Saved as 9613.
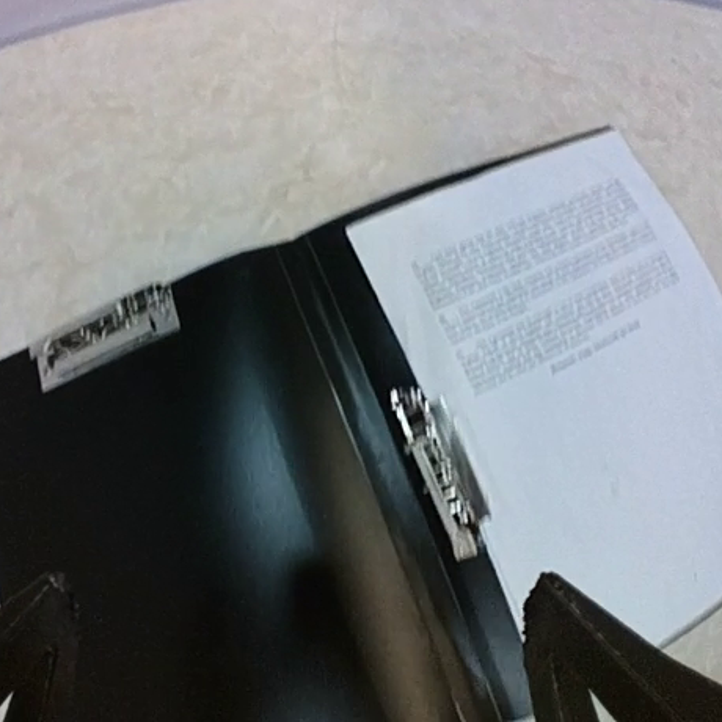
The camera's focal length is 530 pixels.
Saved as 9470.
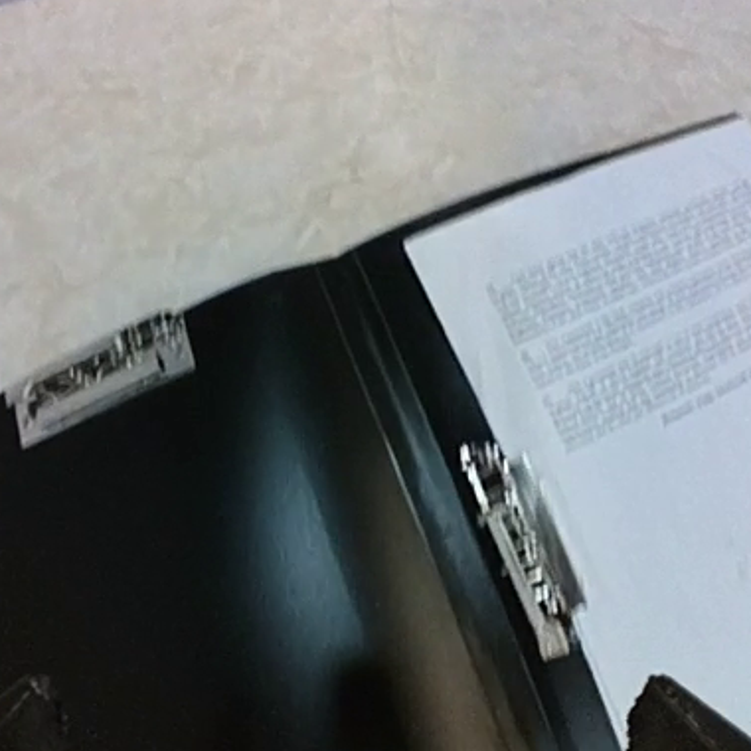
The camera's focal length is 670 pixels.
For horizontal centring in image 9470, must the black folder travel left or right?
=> Right
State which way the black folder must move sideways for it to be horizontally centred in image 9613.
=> Right
